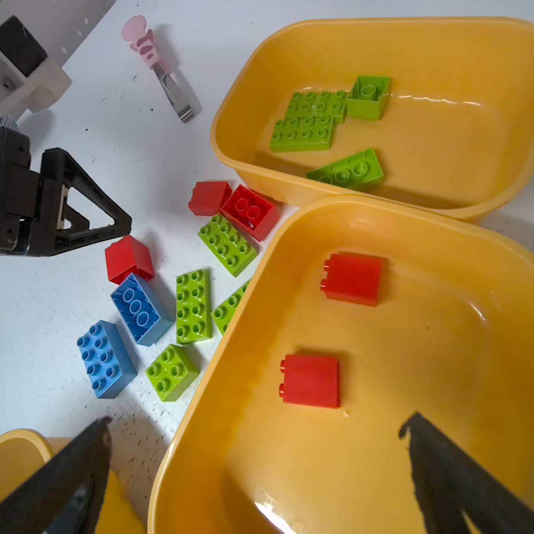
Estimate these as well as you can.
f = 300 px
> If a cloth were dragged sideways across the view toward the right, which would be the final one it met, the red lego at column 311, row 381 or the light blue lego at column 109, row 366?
the red lego
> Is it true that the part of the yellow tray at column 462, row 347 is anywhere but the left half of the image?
yes
